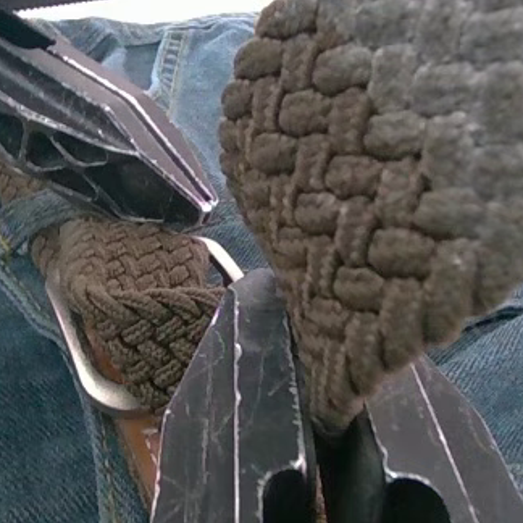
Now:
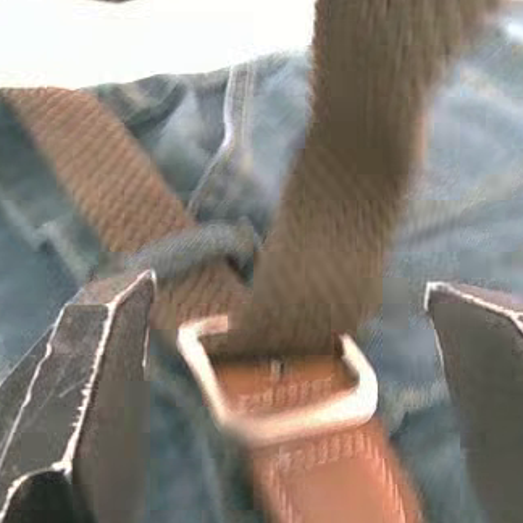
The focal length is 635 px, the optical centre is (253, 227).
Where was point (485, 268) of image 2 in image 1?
hidden
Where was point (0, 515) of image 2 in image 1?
on the gripper
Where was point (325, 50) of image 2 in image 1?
moved
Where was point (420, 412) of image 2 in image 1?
hidden
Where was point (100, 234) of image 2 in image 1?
out of view
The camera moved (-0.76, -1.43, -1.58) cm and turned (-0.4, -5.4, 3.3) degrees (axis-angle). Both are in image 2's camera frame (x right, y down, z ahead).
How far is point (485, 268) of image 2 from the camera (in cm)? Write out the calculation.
Match in image 1: hidden, so can't triangulate
Depth: about 20.9 cm
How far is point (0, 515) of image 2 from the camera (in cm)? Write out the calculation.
Match in image 1: it moves with the camera, so can't triangulate
Depth: about 5.4 cm
